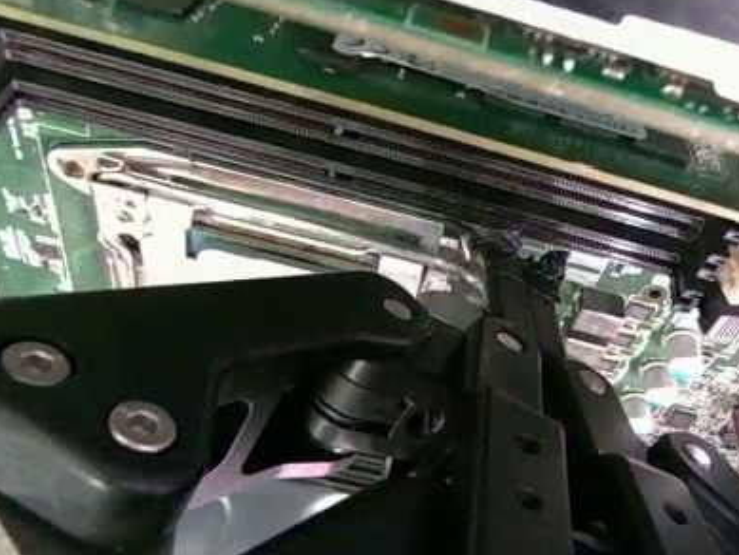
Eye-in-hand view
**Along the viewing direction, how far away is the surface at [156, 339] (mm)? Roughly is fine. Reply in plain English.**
The surface at [156, 339] sits 87 mm from the camera.

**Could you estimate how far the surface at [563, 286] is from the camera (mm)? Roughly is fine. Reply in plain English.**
The camera is separated from the surface at [563, 286] by 164 mm.

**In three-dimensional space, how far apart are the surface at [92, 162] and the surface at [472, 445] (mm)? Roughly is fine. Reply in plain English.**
In the real scene, the surface at [92, 162] and the surface at [472, 445] are separated by 108 mm, point to point.

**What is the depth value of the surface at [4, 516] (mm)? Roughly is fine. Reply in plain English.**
The camera is separated from the surface at [4, 516] by 72 mm.

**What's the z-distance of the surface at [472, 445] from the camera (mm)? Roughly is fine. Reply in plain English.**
The photo places the surface at [472, 445] at a depth of 86 mm.

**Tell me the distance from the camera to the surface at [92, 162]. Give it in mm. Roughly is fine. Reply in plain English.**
Measured from the camera, the surface at [92, 162] is 160 mm away.

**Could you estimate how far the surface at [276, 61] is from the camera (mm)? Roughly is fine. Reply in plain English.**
The camera is separated from the surface at [276, 61] by 104 mm.

